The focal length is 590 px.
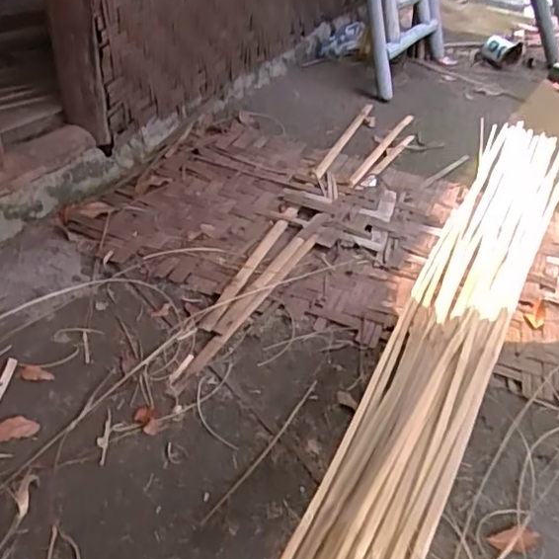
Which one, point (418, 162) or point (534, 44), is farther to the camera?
point (534, 44)

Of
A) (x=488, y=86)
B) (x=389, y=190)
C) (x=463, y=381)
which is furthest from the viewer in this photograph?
(x=488, y=86)

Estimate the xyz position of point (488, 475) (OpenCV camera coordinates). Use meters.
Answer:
(0.319, 0.300, 0.927)

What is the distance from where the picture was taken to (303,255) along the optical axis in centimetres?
128.8

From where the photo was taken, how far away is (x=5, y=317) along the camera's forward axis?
41.50 inches

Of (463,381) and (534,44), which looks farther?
(534,44)

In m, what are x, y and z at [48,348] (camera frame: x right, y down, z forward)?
(-0.407, 0.121, 1.020)

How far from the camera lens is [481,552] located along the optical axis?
83.1 centimetres

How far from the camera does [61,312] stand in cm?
108.8

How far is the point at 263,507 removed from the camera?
2.744 ft

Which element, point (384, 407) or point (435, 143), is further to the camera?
point (435, 143)

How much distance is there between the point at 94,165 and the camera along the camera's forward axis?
1357 millimetres

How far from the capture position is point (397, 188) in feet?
5.104

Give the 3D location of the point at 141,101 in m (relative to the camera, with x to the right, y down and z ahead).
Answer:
(-0.346, -0.447, 1.451)

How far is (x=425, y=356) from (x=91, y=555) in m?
0.581

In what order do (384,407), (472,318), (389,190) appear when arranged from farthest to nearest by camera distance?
(389,190), (472,318), (384,407)

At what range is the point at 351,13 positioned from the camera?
2454 mm

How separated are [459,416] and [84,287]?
719 millimetres

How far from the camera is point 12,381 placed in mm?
937

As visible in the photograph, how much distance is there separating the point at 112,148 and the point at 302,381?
75.8cm

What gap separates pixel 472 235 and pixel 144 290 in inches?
30.06

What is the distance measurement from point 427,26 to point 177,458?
72.66 inches

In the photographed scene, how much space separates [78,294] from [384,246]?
0.674 metres
